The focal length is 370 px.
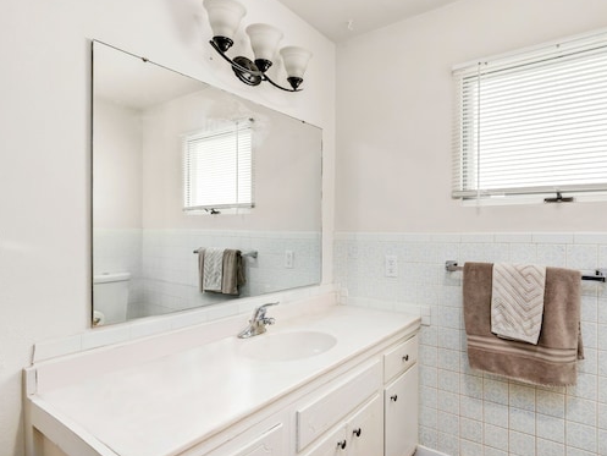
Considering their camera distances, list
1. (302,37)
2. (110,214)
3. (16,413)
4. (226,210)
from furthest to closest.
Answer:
1. (302,37)
2. (226,210)
3. (110,214)
4. (16,413)

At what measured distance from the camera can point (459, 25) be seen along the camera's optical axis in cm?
181

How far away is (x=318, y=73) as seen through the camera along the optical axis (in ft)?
7.08

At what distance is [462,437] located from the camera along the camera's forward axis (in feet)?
5.91

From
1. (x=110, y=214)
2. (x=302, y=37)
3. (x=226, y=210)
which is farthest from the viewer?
(x=302, y=37)

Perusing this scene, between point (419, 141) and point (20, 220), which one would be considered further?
point (419, 141)

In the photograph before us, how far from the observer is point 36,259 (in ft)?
3.65

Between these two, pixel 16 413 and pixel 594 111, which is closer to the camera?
pixel 16 413

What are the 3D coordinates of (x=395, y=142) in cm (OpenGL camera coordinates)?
(51, 48, -202)

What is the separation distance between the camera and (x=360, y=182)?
2158mm

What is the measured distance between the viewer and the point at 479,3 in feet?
5.76

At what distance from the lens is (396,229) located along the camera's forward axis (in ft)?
6.62

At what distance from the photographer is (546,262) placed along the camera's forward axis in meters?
1.56

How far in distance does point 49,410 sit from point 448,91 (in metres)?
2.01

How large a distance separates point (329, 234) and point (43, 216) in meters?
1.45

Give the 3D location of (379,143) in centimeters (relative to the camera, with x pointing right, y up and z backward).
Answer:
(44, 48, -208)

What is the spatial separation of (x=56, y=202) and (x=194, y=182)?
0.49m

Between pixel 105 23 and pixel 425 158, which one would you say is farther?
pixel 425 158

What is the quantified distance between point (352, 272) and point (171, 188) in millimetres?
1170

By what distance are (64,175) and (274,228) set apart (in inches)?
37.6

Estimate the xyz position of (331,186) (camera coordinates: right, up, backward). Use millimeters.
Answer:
(179, 257, -2264)

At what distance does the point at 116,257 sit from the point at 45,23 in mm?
721

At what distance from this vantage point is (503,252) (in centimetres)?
168
